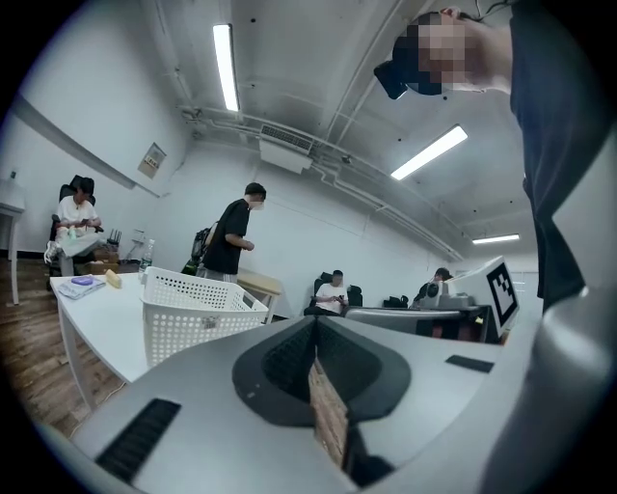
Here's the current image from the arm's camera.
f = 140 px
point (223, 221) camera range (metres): 1.12
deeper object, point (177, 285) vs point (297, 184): point (297, 184)
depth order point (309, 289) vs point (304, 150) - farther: point (309, 289)
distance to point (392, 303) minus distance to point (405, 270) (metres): -0.47
